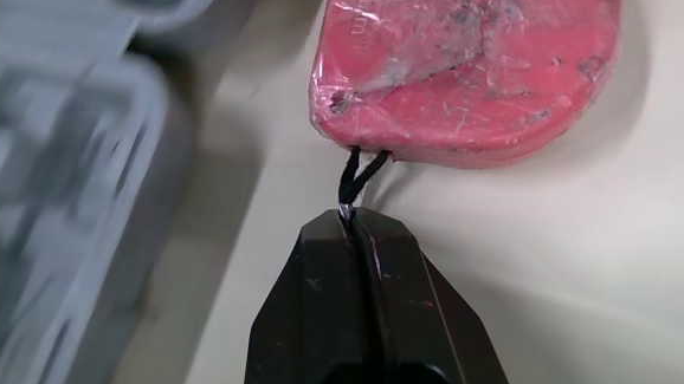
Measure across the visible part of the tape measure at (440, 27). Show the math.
Real size ≈ 5.5 cm
Opposite edges: (324, 13), (616, 49)
Size in pixels = √((616 - 324)² + (49 - 13)²) = 294 px
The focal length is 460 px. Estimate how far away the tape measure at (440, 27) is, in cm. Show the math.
Distance from the camera = focal length · real size / size in pixels = 460 · 5.5 / 294 = 8.6 cm
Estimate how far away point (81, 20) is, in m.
0.120
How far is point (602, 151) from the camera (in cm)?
9.4
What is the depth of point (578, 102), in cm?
8.2
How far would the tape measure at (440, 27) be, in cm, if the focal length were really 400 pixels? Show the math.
Distance from the camera = focal length · real size / size in pixels = 400 · 5.5 / 294 = 7.5 cm
